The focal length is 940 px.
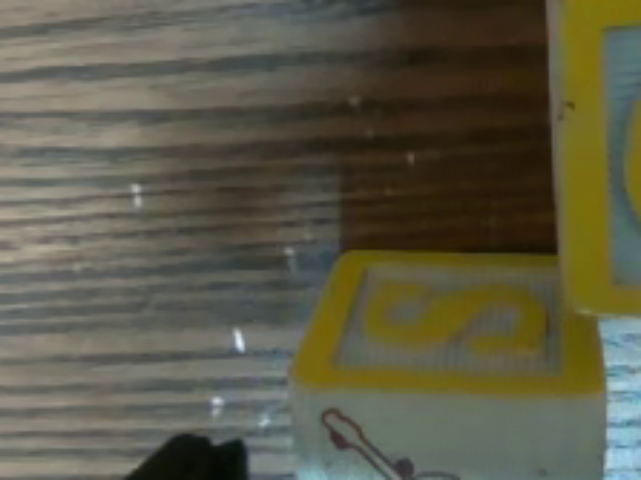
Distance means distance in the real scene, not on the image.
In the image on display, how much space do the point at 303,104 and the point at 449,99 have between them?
0.017 m

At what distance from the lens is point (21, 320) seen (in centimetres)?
13.0

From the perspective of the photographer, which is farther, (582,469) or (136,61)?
(136,61)

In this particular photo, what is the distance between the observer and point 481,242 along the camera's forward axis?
0.111 meters

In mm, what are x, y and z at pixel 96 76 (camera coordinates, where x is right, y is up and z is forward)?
(-26, 20, 113)

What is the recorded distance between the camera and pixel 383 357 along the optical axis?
0.092 m

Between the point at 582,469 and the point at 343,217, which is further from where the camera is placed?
the point at 343,217

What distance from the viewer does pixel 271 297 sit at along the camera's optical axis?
120 millimetres

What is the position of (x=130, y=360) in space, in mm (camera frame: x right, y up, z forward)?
(-25, -16, 129)

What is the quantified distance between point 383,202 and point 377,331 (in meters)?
0.021

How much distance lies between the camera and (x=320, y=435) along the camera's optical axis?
91 mm

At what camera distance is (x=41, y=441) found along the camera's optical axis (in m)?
0.137

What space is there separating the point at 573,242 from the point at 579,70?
1.5 centimetres

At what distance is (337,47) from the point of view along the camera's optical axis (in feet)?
0.346

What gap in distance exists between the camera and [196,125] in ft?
0.371

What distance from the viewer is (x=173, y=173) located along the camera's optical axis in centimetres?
11.6

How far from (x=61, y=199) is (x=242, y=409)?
3.6cm

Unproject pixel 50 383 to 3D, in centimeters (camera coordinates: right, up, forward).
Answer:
(-3.6, -1.9, 13.3)

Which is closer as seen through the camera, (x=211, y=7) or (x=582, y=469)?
(x=582, y=469)

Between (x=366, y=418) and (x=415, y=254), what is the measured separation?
0.091ft
